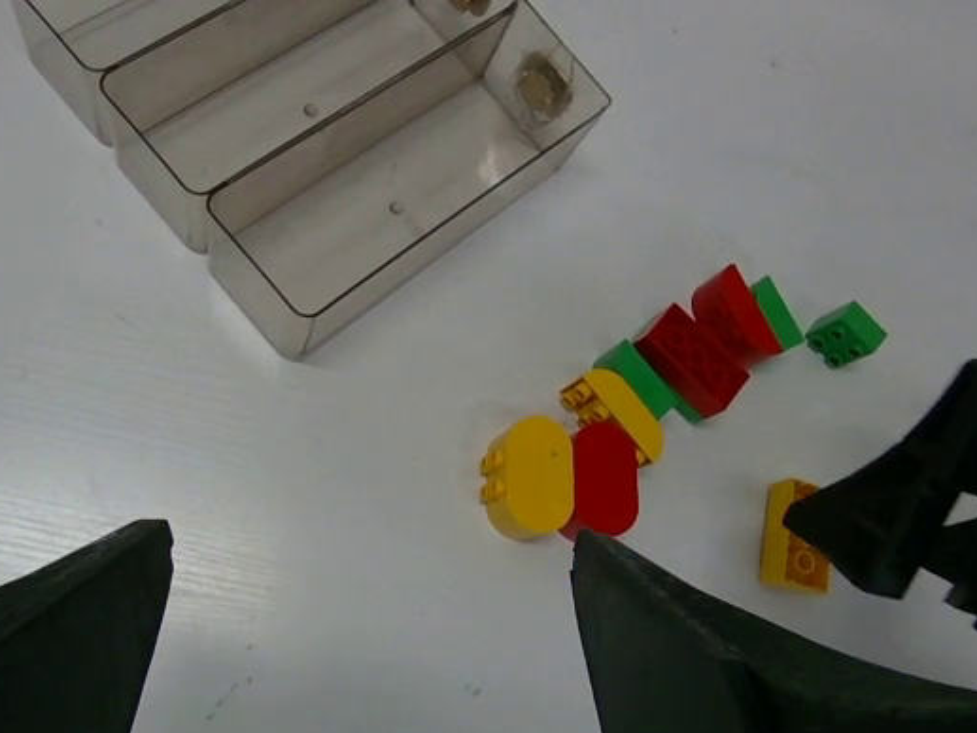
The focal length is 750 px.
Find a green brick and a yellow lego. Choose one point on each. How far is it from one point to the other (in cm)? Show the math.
Green brick: pixel (847, 335), depth ≈ 46.9 cm
Yellow lego: pixel (530, 461), depth ≈ 39.1 cm
Offset in the image plane ≈ 23.2 cm
Depth offset = 46.9 - 39.1 = 7.8 cm
Distance = √(offset in the image plane² + depth offset²) = √(23.2² + 7.8²) = 24.5 cm
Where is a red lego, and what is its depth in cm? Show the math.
Location: (705, 376)
Edges: (653, 326), (731, 401)
Apparent size = √((731 - 653)² + (401 - 326)²) = 108 px
Physical size ≈ 6.4 cm
Depth = focal length · physical size / apparent size = 750 · 6.4 / 108 = 44.4 cm
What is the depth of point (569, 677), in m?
0.404
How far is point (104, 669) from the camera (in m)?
0.118
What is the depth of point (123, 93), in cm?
37.0
